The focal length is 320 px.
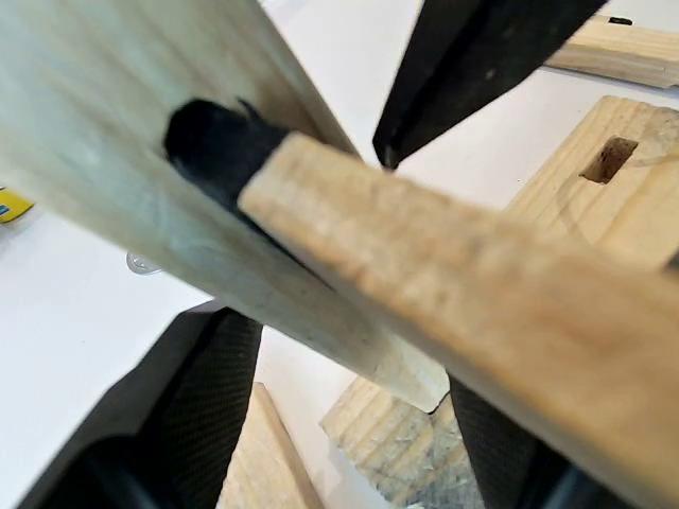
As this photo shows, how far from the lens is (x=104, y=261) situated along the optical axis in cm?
26.8

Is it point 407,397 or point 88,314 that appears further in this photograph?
point 88,314

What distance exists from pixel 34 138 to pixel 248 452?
0.434ft

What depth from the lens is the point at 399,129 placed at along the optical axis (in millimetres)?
75

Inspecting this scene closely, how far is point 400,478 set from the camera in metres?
0.118

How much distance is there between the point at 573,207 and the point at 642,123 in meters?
0.061

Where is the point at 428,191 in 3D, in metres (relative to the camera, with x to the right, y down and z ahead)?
(0.012, -0.013, 0.048)

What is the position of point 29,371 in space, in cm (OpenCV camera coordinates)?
(-22.3, 6.6, 22.3)

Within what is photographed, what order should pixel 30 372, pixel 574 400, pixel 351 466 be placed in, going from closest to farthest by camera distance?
pixel 574 400, pixel 351 466, pixel 30 372

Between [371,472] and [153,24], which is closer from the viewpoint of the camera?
[153,24]

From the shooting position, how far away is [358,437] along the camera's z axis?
12.9 centimetres

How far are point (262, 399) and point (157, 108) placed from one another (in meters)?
0.131

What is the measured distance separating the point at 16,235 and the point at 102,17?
0.444m

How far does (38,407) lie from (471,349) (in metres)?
0.278

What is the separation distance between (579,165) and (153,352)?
0.196 metres

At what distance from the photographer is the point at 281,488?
0.124 m

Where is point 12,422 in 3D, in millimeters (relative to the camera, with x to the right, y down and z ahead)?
(-216, 93, 202)

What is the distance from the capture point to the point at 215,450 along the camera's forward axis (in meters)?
0.067

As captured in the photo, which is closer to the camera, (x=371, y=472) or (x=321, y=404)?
(x=371, y=472)

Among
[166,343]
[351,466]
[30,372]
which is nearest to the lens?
[166,343]

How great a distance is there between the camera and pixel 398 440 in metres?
0.124

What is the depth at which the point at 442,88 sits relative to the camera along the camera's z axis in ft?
0.217

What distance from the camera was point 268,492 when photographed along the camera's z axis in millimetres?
125
